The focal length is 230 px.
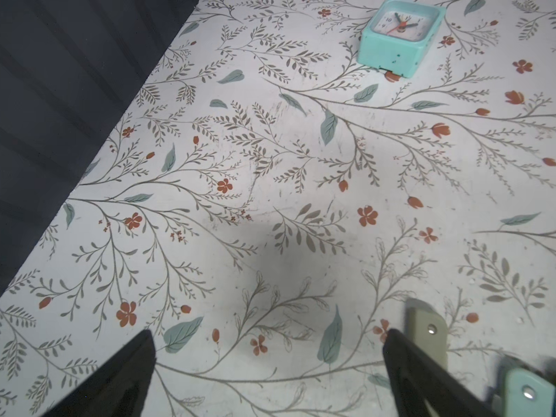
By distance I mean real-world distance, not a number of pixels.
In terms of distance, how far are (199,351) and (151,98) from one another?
10.36 inches

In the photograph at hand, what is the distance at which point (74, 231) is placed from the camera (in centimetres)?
21.5

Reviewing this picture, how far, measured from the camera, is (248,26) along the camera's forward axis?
30.3cm

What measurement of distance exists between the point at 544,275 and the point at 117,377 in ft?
0.826

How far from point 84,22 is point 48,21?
0.129 feet

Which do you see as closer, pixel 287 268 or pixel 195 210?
pixel 287 268

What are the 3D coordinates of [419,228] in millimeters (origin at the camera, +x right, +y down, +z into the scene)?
(110, 15, 188)

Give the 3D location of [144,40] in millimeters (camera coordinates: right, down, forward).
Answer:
(-189, -223, 322)

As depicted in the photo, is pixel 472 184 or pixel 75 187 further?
pixel 75 187

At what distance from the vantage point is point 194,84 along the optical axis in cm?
27.4

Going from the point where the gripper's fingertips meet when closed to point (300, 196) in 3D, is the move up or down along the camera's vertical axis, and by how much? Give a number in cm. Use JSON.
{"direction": "up", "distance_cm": 6.0}

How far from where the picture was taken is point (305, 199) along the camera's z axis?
206mm

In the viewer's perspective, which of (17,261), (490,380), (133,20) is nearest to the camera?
(490,380)

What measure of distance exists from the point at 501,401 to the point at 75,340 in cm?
29.4

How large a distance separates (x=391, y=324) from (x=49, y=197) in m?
0.333

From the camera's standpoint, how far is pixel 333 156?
22.0cm

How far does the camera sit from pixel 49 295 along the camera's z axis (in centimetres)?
19.3

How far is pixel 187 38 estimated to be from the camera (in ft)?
1.011

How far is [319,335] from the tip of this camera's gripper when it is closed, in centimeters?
8.5

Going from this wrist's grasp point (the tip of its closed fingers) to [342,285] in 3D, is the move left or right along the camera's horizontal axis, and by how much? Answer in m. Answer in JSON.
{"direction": "right", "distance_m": 0.052}

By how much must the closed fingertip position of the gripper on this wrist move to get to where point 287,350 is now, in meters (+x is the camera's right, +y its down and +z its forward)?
(0.010, 0.043, 0.069)

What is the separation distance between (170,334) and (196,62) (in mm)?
286

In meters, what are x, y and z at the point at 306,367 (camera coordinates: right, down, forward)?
(0.019, 0.101, 0.160)

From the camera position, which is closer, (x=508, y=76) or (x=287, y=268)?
(x=287, y=268)

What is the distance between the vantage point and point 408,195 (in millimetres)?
199

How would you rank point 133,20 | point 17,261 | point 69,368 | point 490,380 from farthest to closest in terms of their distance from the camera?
point 133,20 > point 17,261 > point 69,368 > point 490,380

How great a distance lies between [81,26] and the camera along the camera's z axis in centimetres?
24.0
